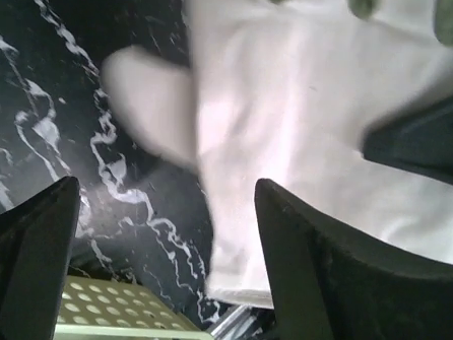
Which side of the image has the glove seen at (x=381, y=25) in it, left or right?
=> right
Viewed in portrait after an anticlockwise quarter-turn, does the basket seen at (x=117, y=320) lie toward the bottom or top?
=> bottom
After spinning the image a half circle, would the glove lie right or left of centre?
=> left
